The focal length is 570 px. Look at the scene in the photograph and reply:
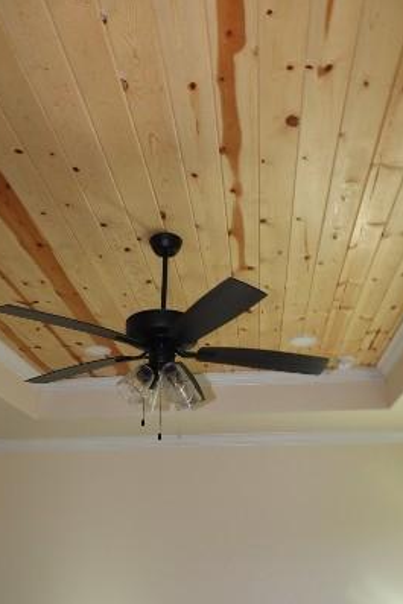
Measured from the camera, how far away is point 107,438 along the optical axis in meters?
4.23

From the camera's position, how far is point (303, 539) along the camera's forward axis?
3.85 meters

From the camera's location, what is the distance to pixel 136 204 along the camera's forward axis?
6.74ft

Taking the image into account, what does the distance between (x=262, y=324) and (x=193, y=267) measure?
2.32 feet

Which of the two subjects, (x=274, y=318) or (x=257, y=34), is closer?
(x=257, y=34)

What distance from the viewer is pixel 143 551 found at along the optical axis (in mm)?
3945

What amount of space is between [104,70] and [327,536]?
339 centimetres

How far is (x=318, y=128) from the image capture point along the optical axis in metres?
1.75

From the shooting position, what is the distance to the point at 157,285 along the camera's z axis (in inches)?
102

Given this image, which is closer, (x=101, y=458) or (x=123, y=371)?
(x=123, y=371)

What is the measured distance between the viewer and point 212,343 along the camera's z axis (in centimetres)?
320

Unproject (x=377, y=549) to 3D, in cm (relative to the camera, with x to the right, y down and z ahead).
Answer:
(120, 169, 377)

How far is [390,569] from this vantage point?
371cm

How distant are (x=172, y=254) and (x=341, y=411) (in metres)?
1.88

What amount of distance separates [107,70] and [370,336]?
2.21 meters

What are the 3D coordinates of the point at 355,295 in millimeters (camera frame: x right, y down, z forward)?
(740, -23, 2749)

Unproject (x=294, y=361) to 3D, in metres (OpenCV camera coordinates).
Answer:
(0.31, 0.21, 1.92)

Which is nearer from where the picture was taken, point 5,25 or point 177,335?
point 5,25

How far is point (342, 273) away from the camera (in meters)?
2.55

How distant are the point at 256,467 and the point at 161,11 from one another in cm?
332

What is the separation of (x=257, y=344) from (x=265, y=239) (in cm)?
104

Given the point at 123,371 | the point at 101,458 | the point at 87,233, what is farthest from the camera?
the point at 101,458

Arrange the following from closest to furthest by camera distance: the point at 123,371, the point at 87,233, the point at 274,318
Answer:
the point at 87,233
the point at 274,318
the point at 123,371
